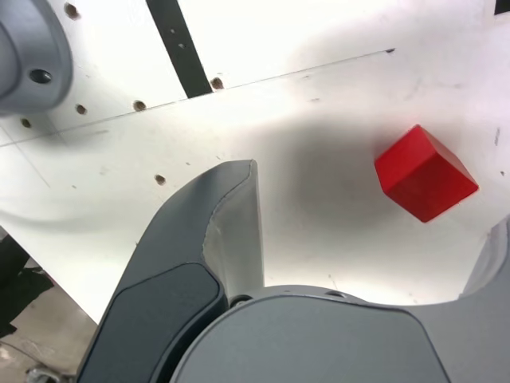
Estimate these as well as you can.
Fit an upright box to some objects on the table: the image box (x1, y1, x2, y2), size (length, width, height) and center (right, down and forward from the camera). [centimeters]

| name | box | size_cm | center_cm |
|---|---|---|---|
| red cube | [375, 124, 479, 223] | [4.1, 4.1, 4.0] | [11.2, -1.5, 20.8] |

